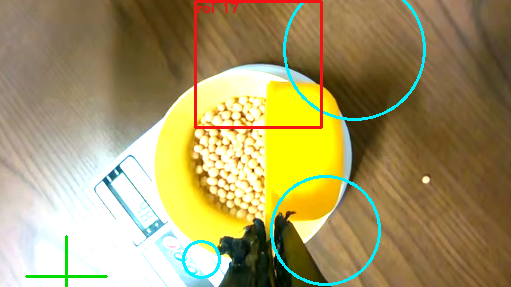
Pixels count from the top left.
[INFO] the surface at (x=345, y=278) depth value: 258 mm
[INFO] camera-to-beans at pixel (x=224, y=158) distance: 213 mm
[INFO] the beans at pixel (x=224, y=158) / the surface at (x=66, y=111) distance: 180 mm
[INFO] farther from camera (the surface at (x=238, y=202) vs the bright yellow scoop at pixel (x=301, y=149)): the surface at (x=238, y=202)
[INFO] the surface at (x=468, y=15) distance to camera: 237 mm
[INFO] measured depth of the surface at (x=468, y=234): 244 mm
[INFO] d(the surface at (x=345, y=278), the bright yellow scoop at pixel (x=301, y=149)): 204 mm
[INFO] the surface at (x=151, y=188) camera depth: 253 mm
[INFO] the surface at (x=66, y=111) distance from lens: 281 mm
